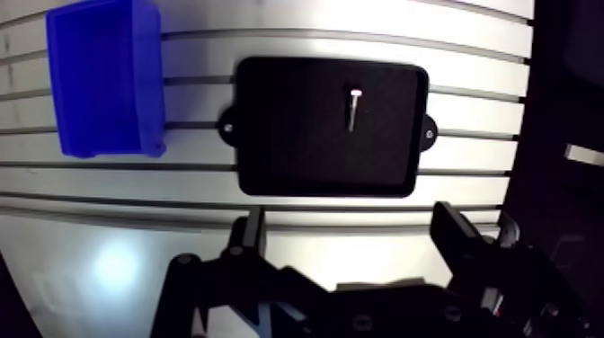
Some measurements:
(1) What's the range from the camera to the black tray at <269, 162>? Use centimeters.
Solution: Looks like 38 cm.
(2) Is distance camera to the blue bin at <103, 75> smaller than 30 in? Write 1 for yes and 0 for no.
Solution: 1
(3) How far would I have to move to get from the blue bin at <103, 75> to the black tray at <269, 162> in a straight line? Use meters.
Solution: Just about 0.22 m.
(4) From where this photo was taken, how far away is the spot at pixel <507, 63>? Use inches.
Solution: Around 13 in.
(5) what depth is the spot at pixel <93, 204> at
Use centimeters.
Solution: 41 cm or so.
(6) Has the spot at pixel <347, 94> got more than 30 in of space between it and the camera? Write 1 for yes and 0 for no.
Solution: 0
